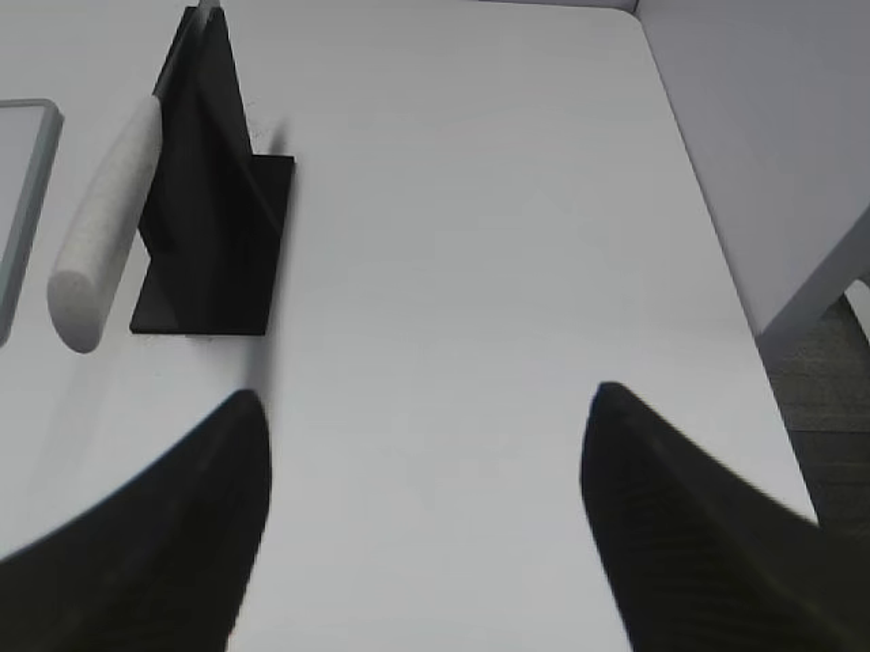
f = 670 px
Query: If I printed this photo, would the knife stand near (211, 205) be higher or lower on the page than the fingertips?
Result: Higher.
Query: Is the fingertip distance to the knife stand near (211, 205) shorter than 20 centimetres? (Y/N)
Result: N.
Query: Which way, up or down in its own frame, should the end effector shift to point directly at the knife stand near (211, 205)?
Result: Down.
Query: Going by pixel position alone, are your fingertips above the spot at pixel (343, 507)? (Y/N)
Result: Y.
